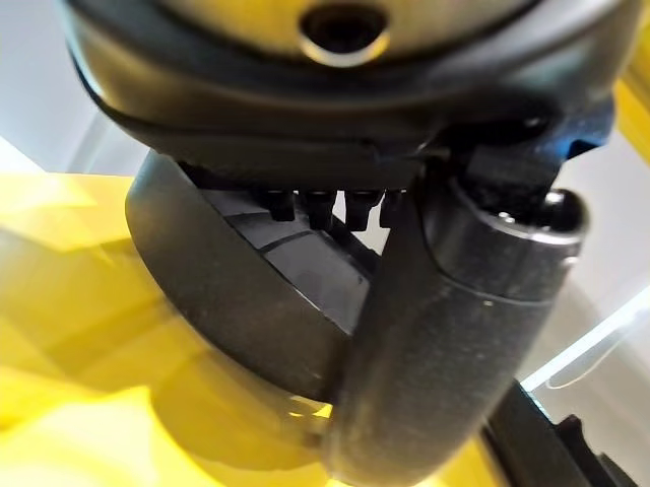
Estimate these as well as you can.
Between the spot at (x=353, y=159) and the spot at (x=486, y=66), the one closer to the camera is the spot at (x=486, y=66).
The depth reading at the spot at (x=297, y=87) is 45mm.
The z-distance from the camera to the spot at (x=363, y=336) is 77mm.
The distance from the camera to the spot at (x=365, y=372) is 76mm.
